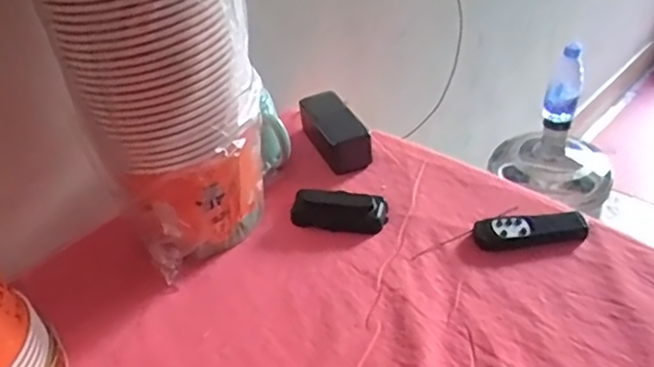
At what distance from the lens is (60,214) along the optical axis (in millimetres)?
688

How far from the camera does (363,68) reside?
1201mm

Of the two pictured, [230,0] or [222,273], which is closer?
[230,0]

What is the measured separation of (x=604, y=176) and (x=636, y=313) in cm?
95.7

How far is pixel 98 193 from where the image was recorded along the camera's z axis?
2.279ft

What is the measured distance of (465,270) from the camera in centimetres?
60.2

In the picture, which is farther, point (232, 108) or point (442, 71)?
point (442, 71)

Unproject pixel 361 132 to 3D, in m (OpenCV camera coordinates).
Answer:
(0.042, -0.062, 0.715)

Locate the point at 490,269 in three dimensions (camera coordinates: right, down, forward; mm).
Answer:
(166, 87, 601)

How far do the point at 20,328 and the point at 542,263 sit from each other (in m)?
0.50

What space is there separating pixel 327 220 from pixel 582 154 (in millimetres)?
949

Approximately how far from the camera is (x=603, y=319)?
1.787 ft

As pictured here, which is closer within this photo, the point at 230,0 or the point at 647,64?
the point at 230,0

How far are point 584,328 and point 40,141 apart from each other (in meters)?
0.62

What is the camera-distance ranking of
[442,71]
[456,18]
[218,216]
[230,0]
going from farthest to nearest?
[442,71]
[456,18]
[218,216]
[230,0]

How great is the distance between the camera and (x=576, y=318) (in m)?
0.55

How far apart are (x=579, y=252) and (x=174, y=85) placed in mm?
434

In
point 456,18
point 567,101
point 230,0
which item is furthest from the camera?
point 567,101

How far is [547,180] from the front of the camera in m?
1.47

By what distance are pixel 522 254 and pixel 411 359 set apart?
0.18 meters

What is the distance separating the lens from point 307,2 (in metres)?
1.19

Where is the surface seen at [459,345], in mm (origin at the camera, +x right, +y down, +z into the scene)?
(119, 146, 528)

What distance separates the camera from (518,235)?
2.011ft
